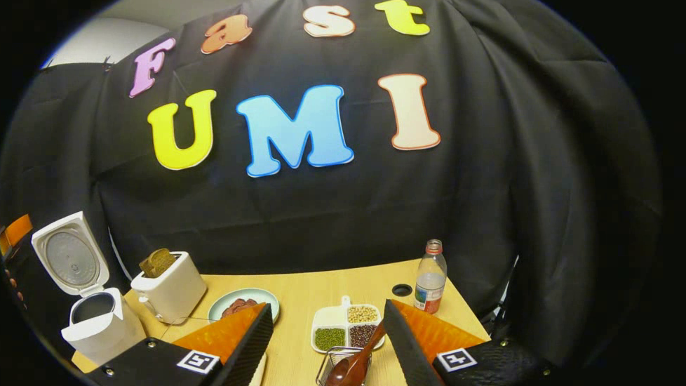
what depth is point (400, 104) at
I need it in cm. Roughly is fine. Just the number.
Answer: 67
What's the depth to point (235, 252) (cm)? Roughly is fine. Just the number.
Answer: 71
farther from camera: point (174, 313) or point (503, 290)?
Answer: point (503, 290)
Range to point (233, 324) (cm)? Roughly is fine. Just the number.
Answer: 10
